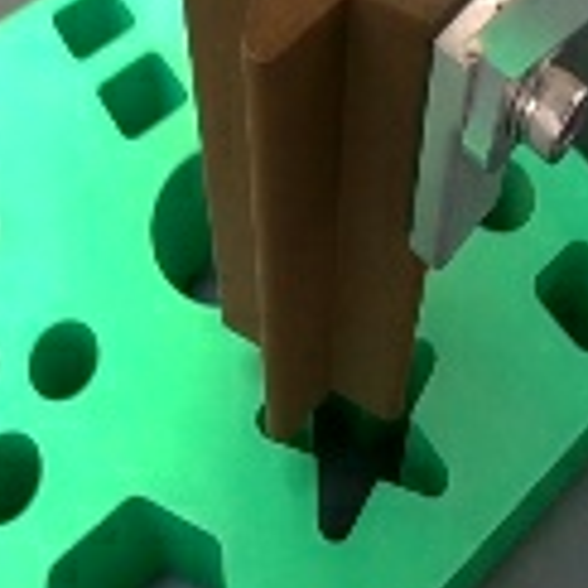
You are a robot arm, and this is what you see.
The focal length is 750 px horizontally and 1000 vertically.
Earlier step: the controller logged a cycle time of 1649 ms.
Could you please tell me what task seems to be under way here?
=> Inserting a peg into a matching hole
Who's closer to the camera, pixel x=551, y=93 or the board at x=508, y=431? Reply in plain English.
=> Pixel x=551, y=93.
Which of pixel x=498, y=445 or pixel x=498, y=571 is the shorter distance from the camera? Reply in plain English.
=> Pixel x=498, y=445 is the nearer one.
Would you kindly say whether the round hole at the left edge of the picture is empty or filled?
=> Empty
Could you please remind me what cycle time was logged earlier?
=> The logged cycle time was 1649 ms.
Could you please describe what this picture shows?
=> A brown, star-shaped peg is held by a metal gripper over a green board with holes of various shapes.
